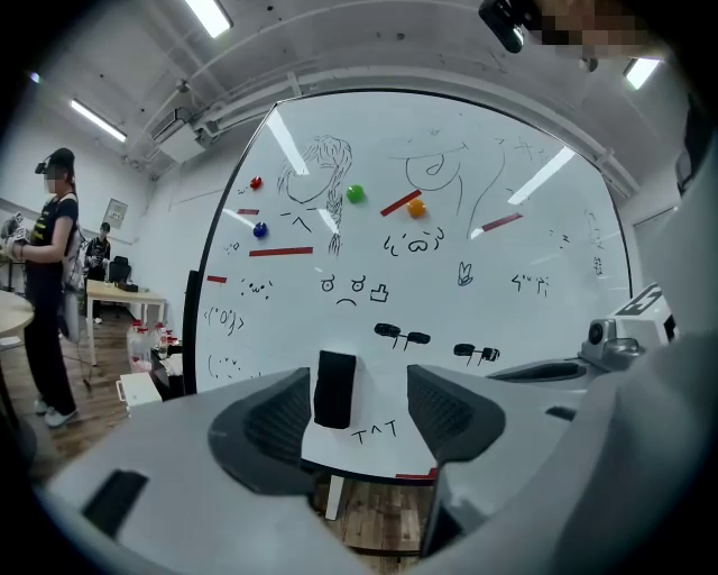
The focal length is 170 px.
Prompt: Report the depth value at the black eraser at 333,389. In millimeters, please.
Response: That's 210 mm.

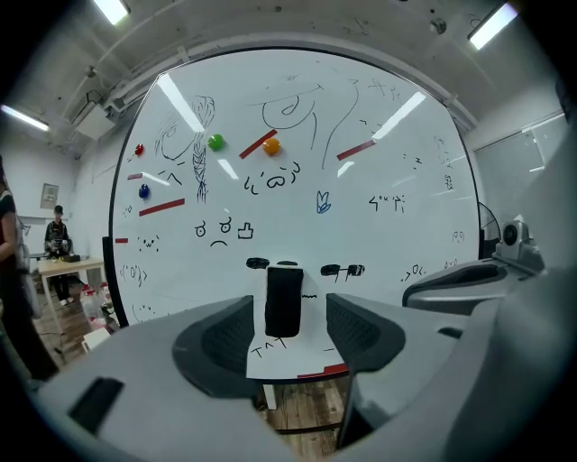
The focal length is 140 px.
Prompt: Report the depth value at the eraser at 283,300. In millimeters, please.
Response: That's 178 mm.

